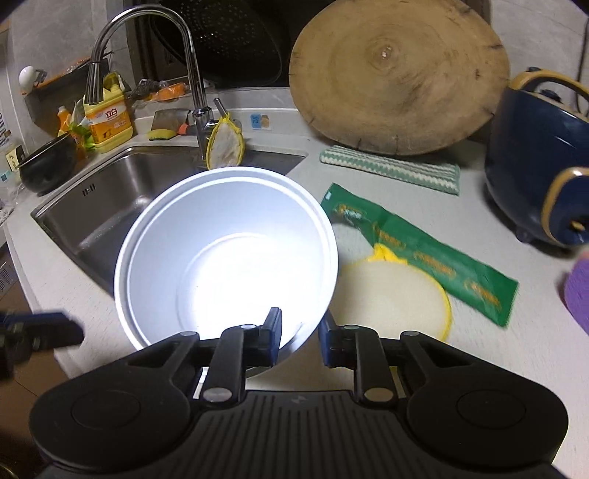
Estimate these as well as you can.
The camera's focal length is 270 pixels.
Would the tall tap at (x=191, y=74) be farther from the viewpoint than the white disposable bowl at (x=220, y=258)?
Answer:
Yes
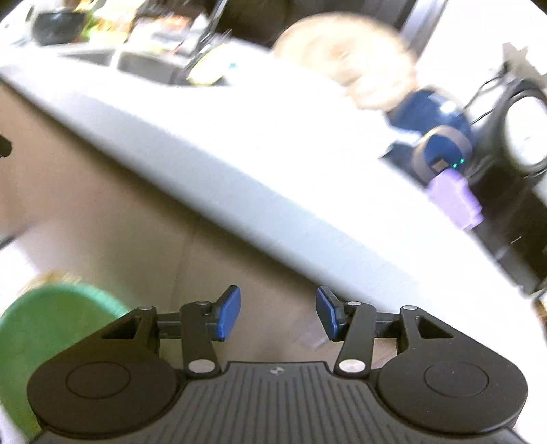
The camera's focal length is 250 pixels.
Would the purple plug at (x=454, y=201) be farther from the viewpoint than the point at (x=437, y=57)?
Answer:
No
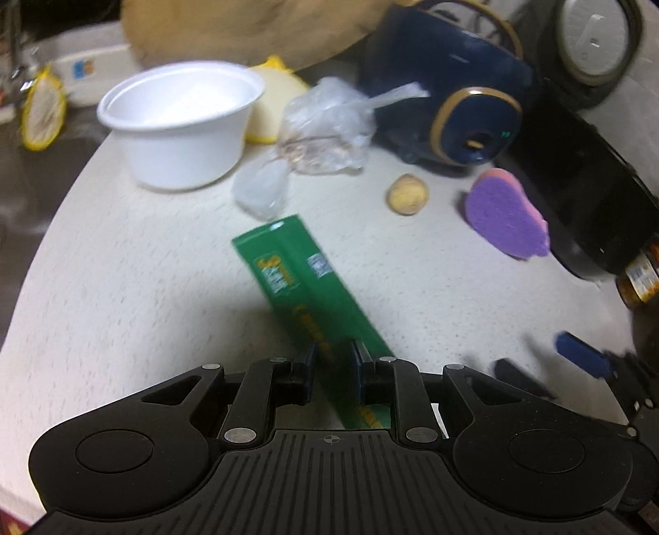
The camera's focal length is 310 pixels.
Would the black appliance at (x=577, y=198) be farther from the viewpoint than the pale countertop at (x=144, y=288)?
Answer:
Yes
